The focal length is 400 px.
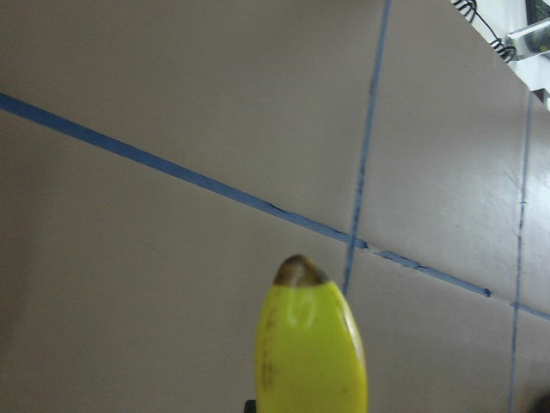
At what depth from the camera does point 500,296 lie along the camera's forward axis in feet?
2.043

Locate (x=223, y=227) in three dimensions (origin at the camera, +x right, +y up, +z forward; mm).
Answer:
(-44, -16, 344)

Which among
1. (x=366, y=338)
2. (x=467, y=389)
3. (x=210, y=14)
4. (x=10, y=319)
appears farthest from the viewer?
(x=467, y=389)

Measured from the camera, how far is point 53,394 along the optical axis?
0.262 m

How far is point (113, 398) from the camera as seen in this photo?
0.283 m

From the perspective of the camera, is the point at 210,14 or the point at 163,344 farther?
the point at 210,14

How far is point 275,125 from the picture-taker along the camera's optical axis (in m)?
0.383

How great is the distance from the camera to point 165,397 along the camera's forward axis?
0.305m

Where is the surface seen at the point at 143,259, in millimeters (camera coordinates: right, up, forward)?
(-100, -38, 302)

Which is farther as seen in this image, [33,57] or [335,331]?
[33,57]

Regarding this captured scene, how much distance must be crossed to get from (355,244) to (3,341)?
32.3cm

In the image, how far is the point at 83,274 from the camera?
0.911 feet

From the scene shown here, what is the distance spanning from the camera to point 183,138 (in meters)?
0.327

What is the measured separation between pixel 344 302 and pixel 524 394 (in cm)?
67.0

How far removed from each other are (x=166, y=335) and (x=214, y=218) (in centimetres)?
10.1

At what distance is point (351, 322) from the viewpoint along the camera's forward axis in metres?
0.154

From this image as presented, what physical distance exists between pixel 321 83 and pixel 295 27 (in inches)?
2.45

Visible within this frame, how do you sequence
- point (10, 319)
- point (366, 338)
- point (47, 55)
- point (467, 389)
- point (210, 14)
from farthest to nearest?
point (467, 389) → point (366, 338) → point (210, 14) → point (47, 55) → point (10, 319)

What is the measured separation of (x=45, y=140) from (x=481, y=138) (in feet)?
1.947

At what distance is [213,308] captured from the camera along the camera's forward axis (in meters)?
0.334

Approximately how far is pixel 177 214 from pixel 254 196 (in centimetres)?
7.6

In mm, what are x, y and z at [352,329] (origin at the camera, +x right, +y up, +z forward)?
(29, -45, 151)

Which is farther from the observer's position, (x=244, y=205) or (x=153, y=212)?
(x=244, y=205)
